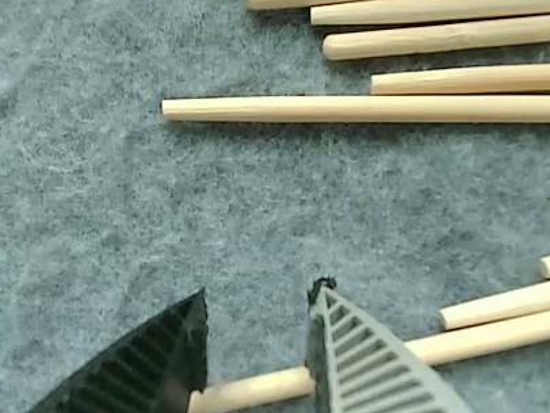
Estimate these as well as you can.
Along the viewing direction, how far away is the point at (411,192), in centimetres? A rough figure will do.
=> around 14 cm
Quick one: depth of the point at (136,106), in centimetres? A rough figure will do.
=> around 14 cm
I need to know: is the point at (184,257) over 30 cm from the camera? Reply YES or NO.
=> NO
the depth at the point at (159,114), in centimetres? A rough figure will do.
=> around 14 cm
